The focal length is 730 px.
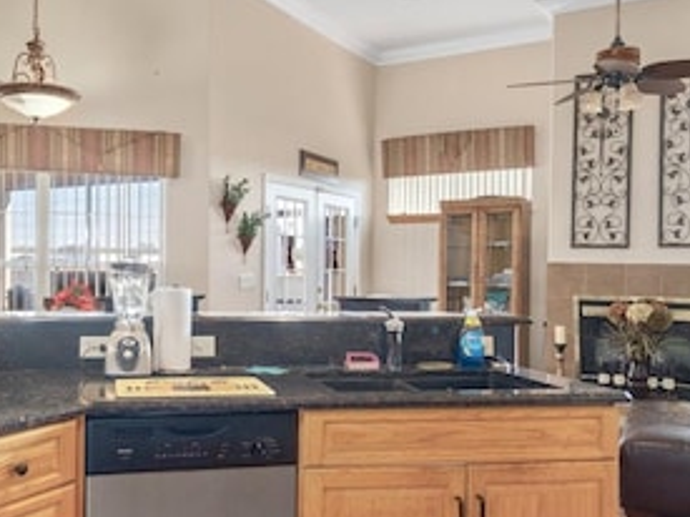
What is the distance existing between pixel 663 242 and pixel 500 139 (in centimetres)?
182

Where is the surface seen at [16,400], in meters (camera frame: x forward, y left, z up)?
(1.82, 0.88, -0.38)

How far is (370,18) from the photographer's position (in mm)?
6850

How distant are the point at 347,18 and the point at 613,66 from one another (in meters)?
3.19

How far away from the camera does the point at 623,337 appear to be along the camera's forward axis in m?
5.99

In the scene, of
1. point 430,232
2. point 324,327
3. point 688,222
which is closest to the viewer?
point 324,327

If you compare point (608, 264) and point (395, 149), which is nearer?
point (608, 264)

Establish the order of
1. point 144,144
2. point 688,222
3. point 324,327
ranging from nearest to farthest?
point 324,327, point 144,144, point 688,222

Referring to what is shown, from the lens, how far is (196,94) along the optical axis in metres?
5.22

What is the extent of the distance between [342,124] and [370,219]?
108 cm

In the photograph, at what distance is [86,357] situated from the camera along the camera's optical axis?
240 centimetres

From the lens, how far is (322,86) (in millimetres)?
6852

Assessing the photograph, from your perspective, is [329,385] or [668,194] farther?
[668,194]

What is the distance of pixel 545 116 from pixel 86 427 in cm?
614

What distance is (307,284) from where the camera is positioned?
6624 millimetres

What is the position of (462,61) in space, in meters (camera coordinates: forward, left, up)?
(7.53, -1.09, 1.91)

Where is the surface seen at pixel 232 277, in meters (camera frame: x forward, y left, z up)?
(5.54, 0.89, -0.15)

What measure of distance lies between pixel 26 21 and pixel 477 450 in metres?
4.21

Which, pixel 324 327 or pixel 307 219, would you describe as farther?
pixel 307 219

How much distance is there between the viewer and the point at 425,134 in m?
7.65

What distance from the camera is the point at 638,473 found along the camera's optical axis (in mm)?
3763

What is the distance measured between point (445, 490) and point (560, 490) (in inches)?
14.1

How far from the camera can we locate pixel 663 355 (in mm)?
6017
